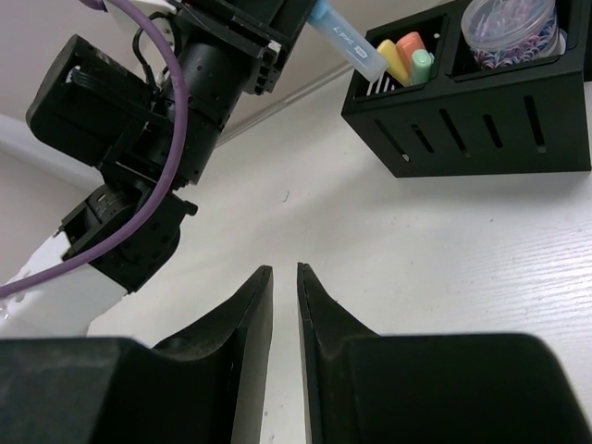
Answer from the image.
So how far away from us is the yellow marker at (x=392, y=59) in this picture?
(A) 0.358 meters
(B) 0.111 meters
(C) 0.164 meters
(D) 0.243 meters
A
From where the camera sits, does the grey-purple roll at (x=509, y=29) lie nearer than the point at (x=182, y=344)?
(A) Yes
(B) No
B
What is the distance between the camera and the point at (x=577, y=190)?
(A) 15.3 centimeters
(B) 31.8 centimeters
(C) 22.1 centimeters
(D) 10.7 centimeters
B
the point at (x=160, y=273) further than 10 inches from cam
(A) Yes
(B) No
A
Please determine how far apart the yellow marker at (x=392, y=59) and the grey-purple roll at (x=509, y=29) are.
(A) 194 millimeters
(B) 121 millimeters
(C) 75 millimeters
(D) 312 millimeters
B
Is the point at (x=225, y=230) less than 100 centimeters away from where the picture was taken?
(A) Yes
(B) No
A
